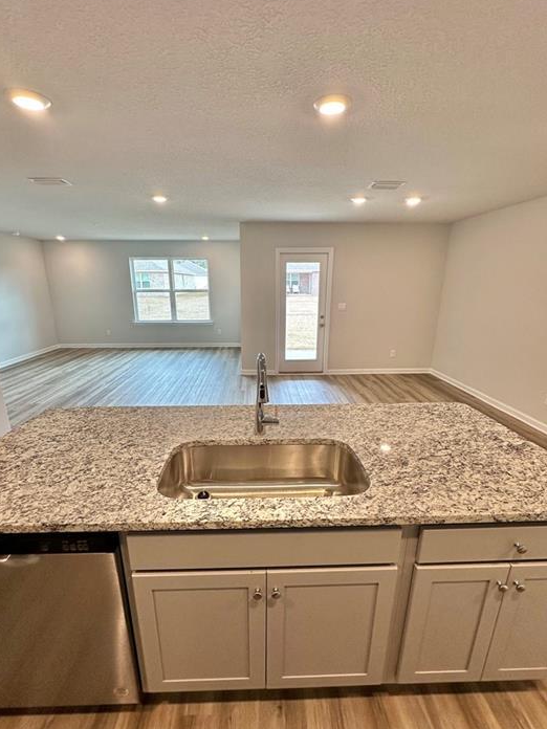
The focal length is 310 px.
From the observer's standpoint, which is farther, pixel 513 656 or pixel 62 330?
pixel 62 330

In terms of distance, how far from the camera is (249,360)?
534cm

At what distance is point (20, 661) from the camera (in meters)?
1.04

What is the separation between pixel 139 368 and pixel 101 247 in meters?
3.27

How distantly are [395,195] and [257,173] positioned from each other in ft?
5.30

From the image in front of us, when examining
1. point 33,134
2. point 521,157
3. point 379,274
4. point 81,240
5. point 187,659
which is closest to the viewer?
point 187,659

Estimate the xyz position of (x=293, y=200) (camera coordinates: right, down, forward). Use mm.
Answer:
(225, -1868, 3638)

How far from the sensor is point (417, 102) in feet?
5.47

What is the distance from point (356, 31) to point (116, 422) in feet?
6.18

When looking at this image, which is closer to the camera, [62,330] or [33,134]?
[33,134]

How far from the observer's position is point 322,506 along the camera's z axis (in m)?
0.96

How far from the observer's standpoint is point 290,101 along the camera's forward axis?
1641 millimetres

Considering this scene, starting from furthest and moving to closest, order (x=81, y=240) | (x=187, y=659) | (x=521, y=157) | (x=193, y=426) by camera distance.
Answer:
(x=81, y=240), (x=521, y=157), (x=193, y=426), (x=187, y=659)

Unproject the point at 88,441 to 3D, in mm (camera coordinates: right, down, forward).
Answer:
(-799, 333, 1322)

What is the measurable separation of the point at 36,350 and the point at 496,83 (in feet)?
26.9

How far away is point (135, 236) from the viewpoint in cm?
649

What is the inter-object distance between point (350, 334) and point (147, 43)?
4.64 metres

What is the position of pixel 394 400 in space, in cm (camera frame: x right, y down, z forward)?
(164, 50, 435)

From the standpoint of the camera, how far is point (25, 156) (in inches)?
90.7

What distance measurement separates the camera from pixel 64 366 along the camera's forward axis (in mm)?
6031

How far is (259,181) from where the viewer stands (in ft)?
9.70

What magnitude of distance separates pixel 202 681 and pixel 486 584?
106 cm

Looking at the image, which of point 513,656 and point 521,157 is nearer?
point 513,656
